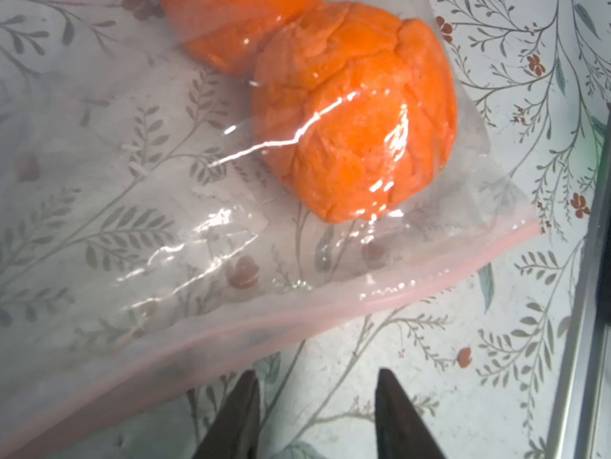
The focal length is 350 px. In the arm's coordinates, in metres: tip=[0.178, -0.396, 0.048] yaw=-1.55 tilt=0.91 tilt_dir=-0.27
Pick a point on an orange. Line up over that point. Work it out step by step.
Orange: at (354, 92)
Where the gripper would land: (283, 376)
Error right in the image ≈ 0.006 m
Error up in the image ≈ 0.077 m
Image right, in the arm's axes = (cos(yaw), sin(yaw)) = (cos(-1.55), sin(-1.55)) = (0.021, -1.000)
Image up, in the arm's axes = (-sin(yaw), cos(yaw)) = (1.000, 0.021)
Move = error right × image right + error up × image up = 0.006 × (0.021, -1.000) + 0.077 × (1.000, 0.021) = (0.077, -0.004) m
Goal = tip + move = (0.178, -0.396) + (0.077, -0.004) = (0.255, -0.400) m
Distance to move = √(0.077² + (-0.004)²) = 0.077 m
Lined up to begin with (within 0.02 m)? 0.077 ≥ 0.02, so no
